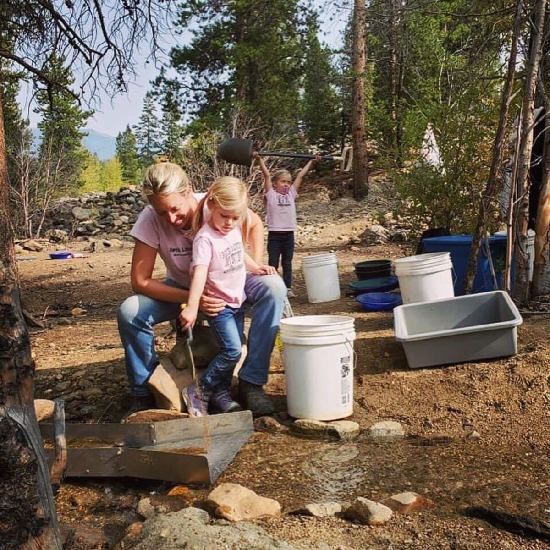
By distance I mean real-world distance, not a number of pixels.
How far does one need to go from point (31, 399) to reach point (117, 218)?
52.6 feet

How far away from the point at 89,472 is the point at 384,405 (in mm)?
1475

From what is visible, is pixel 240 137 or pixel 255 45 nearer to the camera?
pixel 240 137

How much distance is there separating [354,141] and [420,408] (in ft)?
44.8

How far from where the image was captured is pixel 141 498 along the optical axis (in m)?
2.58

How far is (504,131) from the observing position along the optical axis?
4.45 metres

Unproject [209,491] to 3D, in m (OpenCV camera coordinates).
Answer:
(-0.25, 0.83, 2.55)

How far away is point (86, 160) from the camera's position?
28062mm

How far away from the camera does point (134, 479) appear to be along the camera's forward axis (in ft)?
9.15

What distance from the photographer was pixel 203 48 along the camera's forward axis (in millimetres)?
20562

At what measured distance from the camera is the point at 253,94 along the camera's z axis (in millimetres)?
21047

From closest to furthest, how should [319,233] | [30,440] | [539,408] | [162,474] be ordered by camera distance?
[30,440]
[162,474]
[539,408]
[319,233]

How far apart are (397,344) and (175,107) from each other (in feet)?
62.6

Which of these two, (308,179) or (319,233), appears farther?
(308,179)

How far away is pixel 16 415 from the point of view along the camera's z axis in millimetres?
1615

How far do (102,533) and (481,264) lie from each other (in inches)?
144

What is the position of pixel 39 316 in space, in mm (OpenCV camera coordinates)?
(-2388, 415, 6723)

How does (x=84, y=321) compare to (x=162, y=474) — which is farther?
(x=84, y=321)

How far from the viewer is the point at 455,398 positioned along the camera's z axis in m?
3.33

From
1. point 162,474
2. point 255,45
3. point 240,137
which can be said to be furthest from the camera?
point 255,45

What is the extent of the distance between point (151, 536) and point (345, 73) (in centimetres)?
1574

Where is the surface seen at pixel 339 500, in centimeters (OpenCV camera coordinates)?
(23, 81, 238)

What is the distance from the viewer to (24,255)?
41.7 ft
